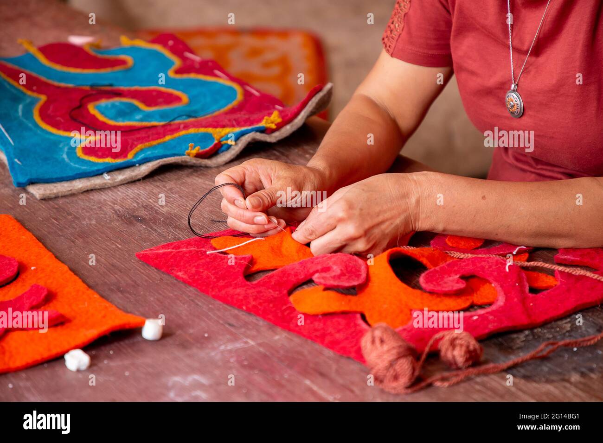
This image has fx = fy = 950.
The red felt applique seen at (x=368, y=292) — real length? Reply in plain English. Judging from the image, the red felt applique seen at (x=368, y=292) is about 0.445 m long.
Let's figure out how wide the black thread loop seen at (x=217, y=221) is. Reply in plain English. Edge to edge, the black thread loop seen at (x=217, y=221) spans 0.071 m.
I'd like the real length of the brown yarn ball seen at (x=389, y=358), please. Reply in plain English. The actual length of the brown yarn ball seen at (x=389, y=358) is close to 0.059 m.
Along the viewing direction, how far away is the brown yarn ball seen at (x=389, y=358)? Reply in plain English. The brown yarn ball seen at (x=389, y=358) lies at roughly 0.813 m from the camera.
